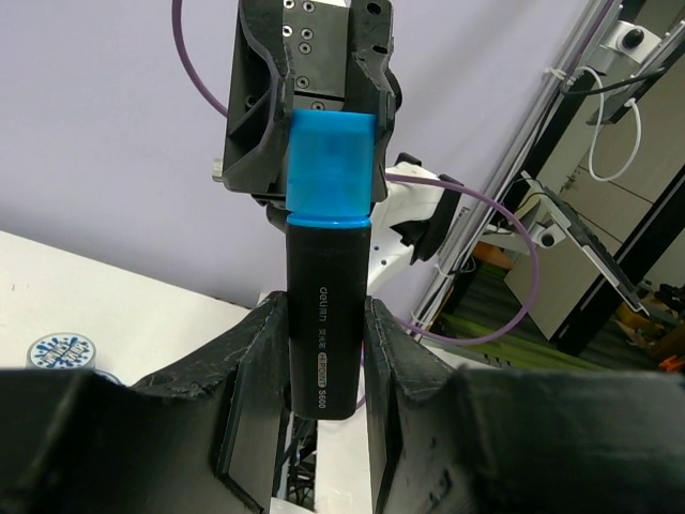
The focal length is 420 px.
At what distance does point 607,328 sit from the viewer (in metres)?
4.033

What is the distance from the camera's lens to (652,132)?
2.919 m

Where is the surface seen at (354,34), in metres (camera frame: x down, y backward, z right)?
(-0.104, -0.192, 0.006)

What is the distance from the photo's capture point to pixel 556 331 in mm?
3261

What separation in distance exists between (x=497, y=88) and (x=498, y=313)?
296.5cm

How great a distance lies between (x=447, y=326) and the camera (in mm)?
2812

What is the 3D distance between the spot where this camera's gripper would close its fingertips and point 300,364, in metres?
0.064

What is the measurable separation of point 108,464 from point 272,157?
13.0cm

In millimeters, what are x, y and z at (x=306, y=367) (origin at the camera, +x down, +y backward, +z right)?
(24, -94, -8)

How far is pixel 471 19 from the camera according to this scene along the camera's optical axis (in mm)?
590

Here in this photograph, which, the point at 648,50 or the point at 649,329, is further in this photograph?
the point at 649,329

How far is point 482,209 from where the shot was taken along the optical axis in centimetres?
69.7

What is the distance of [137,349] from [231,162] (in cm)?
49.9

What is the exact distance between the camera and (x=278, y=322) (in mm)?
120

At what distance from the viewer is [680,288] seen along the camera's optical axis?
3.501 metres

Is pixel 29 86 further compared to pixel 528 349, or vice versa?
pixel 528 349

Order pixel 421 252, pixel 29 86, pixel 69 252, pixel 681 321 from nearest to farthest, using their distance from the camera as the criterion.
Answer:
pixel 421 252, pixel 29 86, pixel 69 252, pixel 681 321

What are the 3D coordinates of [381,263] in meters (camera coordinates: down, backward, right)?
(0.004, -0.533, 0.049)

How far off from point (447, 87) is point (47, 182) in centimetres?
66.8

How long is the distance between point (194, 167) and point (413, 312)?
0.477m

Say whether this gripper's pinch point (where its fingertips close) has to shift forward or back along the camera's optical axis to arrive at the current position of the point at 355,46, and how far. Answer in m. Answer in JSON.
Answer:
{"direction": "forward", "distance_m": 0.037}

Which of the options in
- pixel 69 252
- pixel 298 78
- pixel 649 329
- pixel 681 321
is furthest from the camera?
pixel 649 329

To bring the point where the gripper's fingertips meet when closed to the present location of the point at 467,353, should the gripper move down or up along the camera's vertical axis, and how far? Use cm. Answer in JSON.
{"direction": "down", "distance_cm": 18.7}

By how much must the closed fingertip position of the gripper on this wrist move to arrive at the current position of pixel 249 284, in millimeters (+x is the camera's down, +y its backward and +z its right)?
(28, -646, -169)

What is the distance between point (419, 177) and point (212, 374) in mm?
417

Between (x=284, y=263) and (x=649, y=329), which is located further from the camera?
(x=649, y=329)

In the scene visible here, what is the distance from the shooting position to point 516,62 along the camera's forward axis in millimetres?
618
